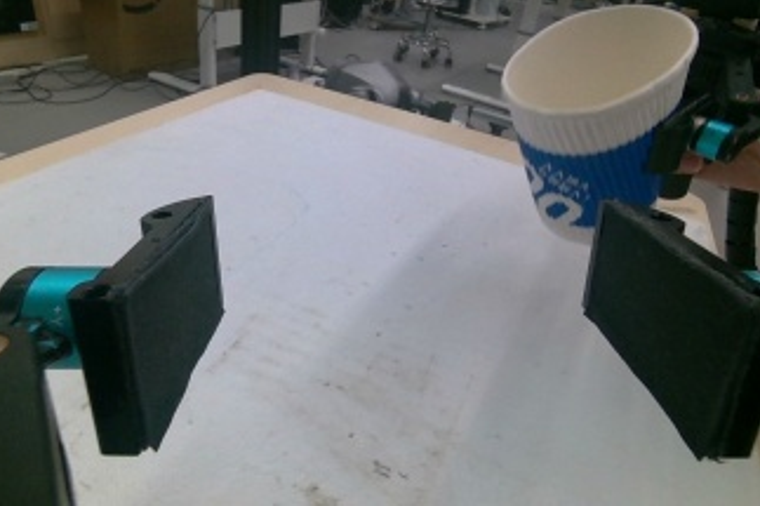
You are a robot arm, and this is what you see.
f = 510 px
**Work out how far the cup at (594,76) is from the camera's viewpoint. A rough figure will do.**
24 centimetres

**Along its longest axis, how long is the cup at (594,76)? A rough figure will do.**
11 centimetres

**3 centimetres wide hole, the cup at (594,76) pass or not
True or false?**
false

